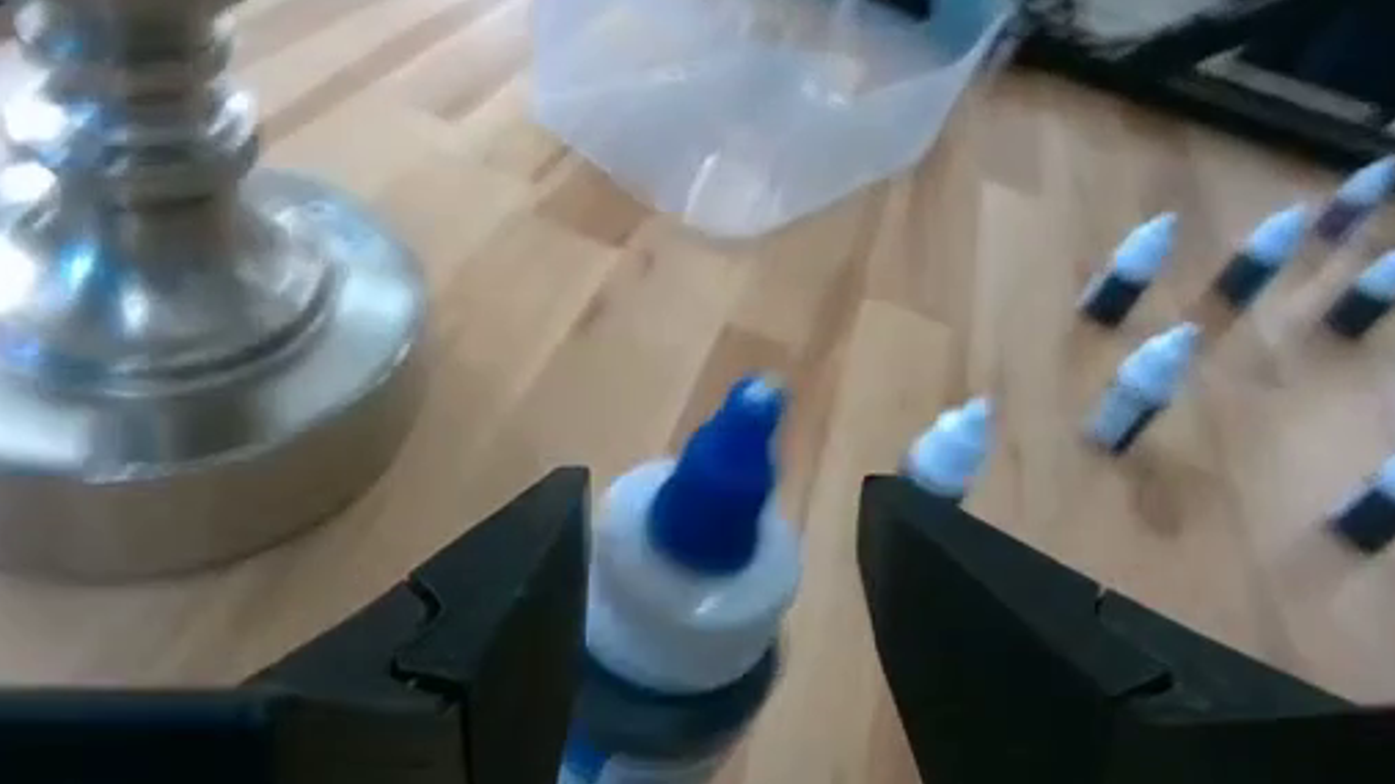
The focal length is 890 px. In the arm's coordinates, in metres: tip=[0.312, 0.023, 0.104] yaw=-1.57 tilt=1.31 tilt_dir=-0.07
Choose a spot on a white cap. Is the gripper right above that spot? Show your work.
White cap: at (945, 455)
Spot straight below the gripper: (739, 529)
Offset right in the picture ≈ 0.080 m
Offset up in the picture ≈ 0.099 m
Picture right, in the arm's axes = (cos(yaw), sin(yaw)) = (cos(-1.57), sin(-1.57)) = (0.001, -1.000)
Picture up, in the arm's axes = (-sin(yaw), cos(yaw)) = (1.000, 0.001)
Move = offset right × picture right + offset up × picture up = 0.080 × (0.001, -1.000) + 0.099 × (1.000, 0.001) = (0.099, -0.080) m
Goal = tip + move = (0.312, 0.023) + (0.099, -0.080) = (0.411, -0.057) m
Length of the move = √(0.099² + (-0.080)²) = 0.127 m
Lined up (within 0.02 m)? 0.127 ≥ 0.02, so no
